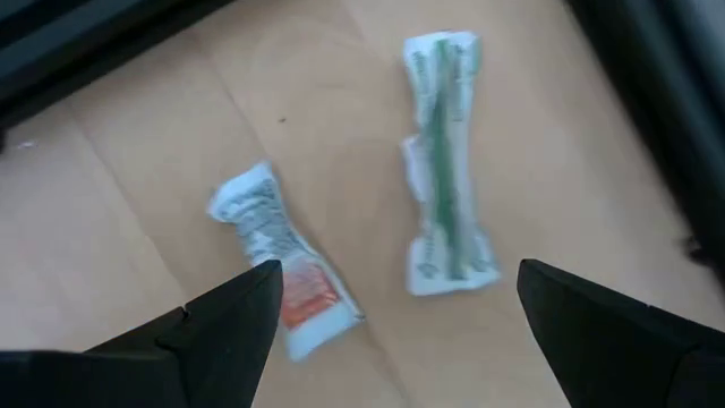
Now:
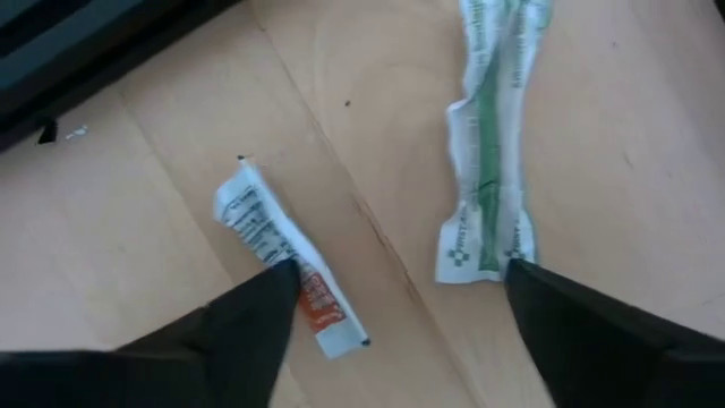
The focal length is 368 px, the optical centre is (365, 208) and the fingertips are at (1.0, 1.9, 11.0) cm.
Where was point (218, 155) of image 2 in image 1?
[165, 175]
